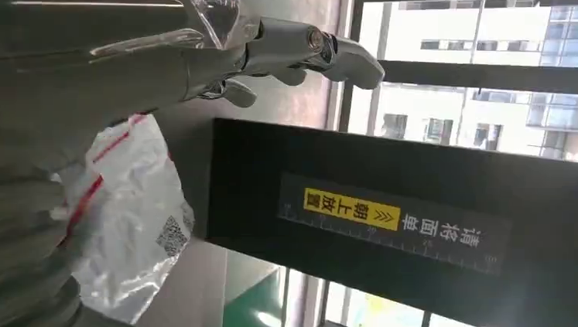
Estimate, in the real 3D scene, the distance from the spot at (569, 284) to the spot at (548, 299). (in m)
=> about 0.018 meters
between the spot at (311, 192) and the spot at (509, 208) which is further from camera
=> the spot at (311, 192)
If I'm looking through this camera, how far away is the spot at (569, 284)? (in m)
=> about 0.237 meters
